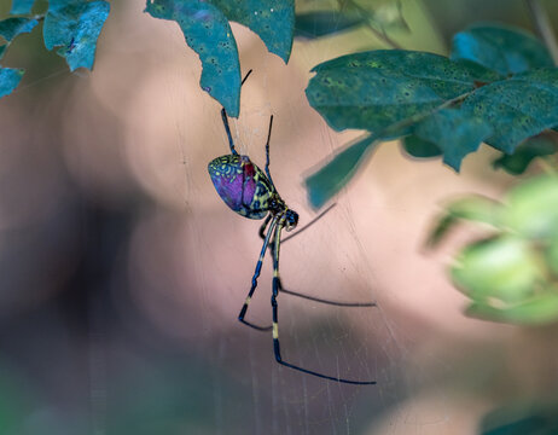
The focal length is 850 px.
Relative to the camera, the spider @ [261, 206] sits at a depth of 22cm.
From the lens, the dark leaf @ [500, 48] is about 20cm away.
